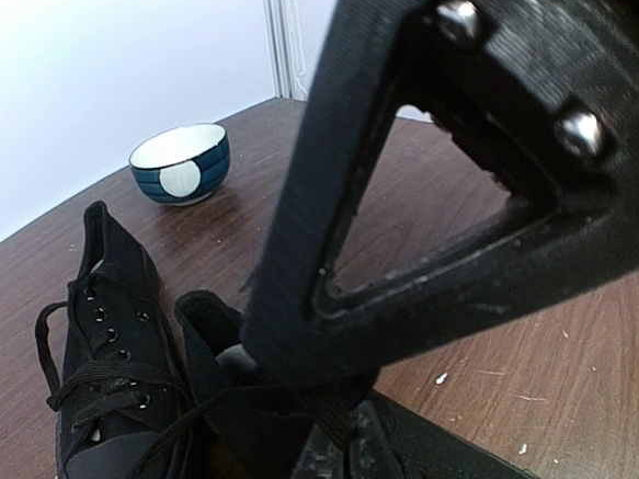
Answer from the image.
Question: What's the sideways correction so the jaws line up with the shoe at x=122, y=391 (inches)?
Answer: 4.3 in left.

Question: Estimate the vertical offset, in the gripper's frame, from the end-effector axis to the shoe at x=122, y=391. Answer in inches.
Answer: 1.9 in down.

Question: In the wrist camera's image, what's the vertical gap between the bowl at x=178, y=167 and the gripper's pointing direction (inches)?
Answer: 0.2 in up.

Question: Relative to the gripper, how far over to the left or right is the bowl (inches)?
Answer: 6.3 in left.

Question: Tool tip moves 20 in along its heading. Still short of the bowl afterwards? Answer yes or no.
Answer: No.

